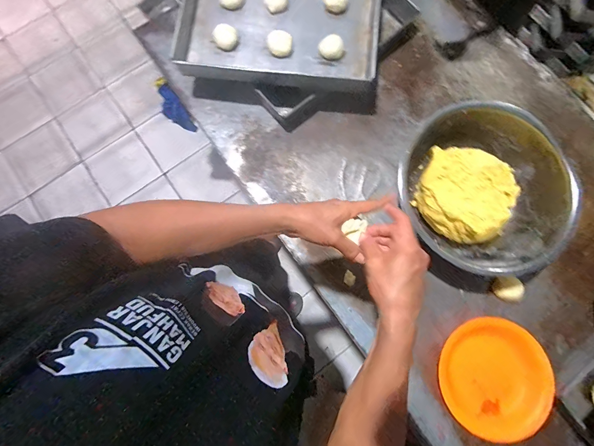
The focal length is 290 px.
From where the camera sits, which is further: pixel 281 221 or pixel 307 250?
pixel 307 250

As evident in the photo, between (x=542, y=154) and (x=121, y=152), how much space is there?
1700 mm

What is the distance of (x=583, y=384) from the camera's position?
2.181ft

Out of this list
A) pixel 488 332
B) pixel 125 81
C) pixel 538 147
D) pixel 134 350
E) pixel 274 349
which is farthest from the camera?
pixel 125 81

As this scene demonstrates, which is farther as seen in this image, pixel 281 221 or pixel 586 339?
pixel 586 339

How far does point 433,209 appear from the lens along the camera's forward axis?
0.632 metres

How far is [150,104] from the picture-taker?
59.75 inches

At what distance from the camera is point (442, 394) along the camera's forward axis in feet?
2.066

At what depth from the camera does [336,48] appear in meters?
0.666

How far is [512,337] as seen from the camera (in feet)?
2.117

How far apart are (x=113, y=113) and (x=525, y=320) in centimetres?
190.7

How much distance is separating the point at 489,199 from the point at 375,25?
0.461 meters

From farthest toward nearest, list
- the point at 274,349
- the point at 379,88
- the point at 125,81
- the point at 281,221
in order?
the point at 125,81 > the point at 379,88 > the point at 281,221 > the point at 274,349

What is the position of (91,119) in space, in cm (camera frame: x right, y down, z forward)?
(-108.7, -55.1, 151.9)

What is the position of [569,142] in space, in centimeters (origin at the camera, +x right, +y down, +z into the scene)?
(67.2, -20.0, 71.5)

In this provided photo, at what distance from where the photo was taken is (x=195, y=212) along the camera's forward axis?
1.225 feet

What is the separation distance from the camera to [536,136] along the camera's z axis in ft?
1.933

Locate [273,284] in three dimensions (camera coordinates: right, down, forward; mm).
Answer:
(-111, 292, 1414)

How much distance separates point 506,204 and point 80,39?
222.8 centimetres

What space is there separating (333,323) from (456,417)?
70.2cm

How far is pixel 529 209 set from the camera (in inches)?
25.02

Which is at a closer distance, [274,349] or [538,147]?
[274,349]

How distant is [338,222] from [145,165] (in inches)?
56.30
